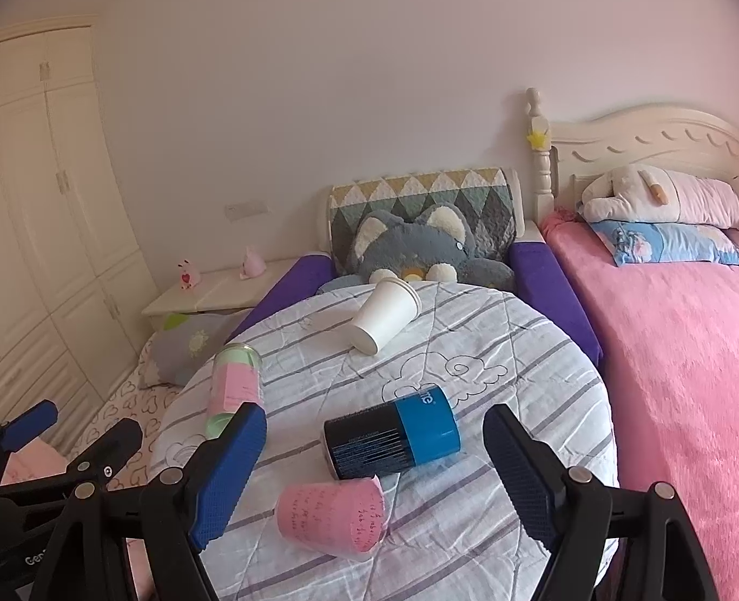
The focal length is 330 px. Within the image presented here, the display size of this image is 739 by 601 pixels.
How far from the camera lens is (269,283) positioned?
129.6 centimetres

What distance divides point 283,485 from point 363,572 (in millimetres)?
114

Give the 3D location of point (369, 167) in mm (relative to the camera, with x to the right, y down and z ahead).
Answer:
(-2, -506, 1200)

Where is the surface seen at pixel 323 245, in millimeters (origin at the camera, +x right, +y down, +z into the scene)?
(-166, -198, 1189)

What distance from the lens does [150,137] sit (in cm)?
130.5

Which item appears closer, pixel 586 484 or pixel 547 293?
pixel 586 484

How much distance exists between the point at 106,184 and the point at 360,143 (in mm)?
1517

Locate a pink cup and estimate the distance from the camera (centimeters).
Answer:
[334,514], 18.5 centimeters

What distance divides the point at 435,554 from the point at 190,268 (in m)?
1.69

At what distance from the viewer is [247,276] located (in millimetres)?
1396

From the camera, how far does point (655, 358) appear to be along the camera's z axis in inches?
17.41

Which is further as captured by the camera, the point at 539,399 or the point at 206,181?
the point at 206,181

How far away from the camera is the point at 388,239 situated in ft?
3.28

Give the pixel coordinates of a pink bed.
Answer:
(704, 383)

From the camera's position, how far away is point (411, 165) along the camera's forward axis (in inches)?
45.67

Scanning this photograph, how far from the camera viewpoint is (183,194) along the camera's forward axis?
1431 mm

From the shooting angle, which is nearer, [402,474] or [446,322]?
[402,474]

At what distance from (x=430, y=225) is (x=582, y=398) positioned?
0.77m

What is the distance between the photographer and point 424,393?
10.26 inches
